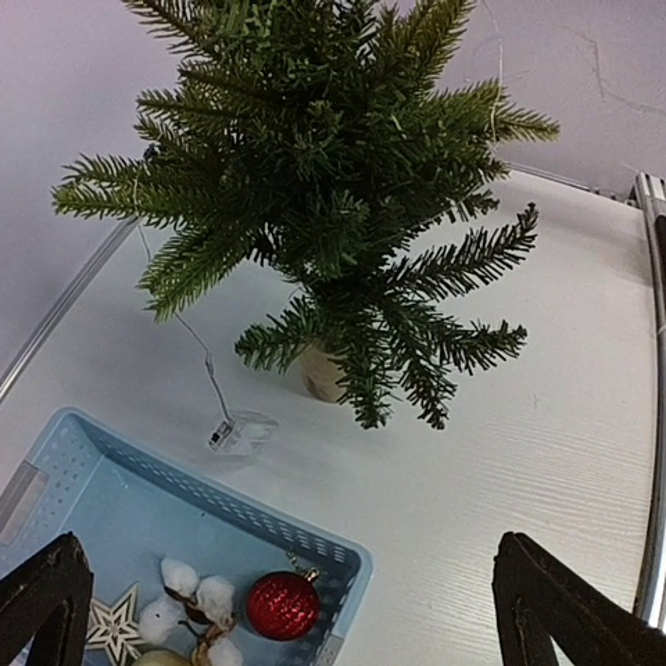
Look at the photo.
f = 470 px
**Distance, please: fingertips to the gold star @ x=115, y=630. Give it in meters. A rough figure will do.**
About 0.36 meters.

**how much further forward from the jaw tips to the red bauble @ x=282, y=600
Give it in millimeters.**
About 132 millimeters.

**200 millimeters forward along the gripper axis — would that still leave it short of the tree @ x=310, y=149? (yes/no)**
No.

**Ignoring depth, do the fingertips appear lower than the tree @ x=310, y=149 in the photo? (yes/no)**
Yes.

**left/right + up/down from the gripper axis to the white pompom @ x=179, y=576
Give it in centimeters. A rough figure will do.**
10 centimeters to the left; 25 centimeters down.

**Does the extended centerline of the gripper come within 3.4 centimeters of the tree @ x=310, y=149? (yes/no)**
No.

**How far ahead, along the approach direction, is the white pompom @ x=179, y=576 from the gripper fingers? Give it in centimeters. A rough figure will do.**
About 16 centimeters.

